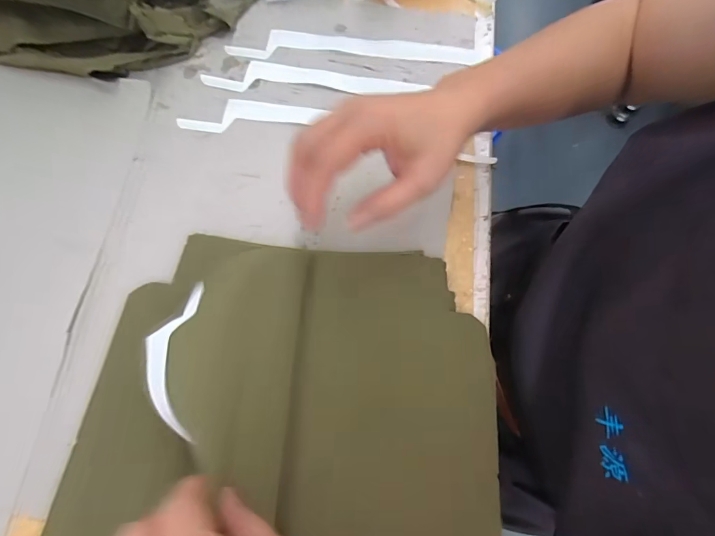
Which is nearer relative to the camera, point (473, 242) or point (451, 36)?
point (473, 242)

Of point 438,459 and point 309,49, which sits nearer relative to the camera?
point 438,459

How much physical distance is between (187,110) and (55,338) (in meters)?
0.24

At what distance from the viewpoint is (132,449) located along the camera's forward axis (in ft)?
1.04

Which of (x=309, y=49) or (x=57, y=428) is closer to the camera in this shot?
(x=57, y=428)

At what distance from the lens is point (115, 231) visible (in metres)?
0.38

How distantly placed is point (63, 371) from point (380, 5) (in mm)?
485

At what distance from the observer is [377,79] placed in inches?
16.87

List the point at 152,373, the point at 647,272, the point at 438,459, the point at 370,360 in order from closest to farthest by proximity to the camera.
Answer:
1. the point at 647,272
2. the point at 152,373
3. the point at 438,459
4. the point at 370,360

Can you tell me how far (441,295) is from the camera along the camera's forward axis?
360 mm

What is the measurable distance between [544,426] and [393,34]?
422 mm

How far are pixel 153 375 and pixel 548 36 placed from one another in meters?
0.38

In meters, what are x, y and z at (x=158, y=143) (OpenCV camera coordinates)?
(-0.193, -0.122, 0.414)

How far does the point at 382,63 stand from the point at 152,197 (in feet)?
0.89

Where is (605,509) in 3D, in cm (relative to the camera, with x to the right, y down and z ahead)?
(14.1, 13.7, 21.7)

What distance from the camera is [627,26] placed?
279 millimetres

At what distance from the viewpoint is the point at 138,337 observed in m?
0.35

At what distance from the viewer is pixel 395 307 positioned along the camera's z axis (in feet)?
1.21

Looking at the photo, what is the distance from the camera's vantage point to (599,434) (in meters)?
0.23

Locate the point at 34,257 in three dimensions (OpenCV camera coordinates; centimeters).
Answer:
(-28.2, -0.9, 38.2)

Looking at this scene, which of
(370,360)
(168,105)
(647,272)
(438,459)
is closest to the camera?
(647,272)

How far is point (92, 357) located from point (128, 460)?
0.299 feet

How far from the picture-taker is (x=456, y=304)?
35.2 cm
